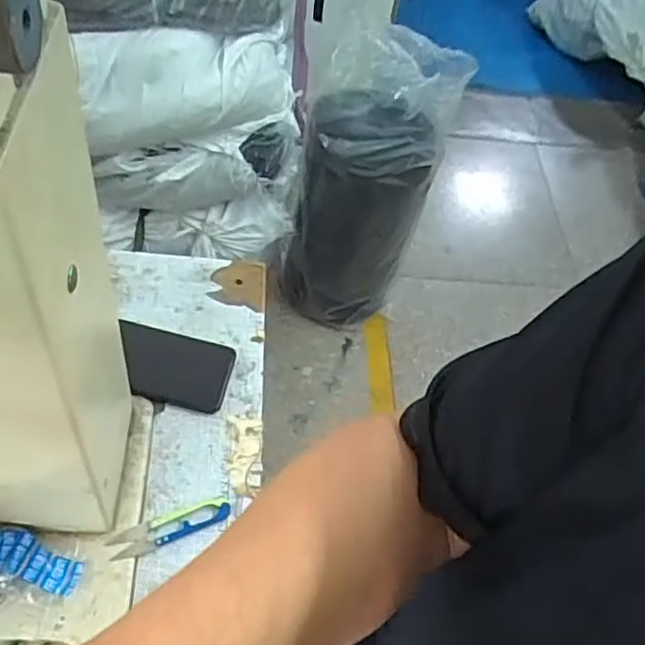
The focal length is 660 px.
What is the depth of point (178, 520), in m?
0.633
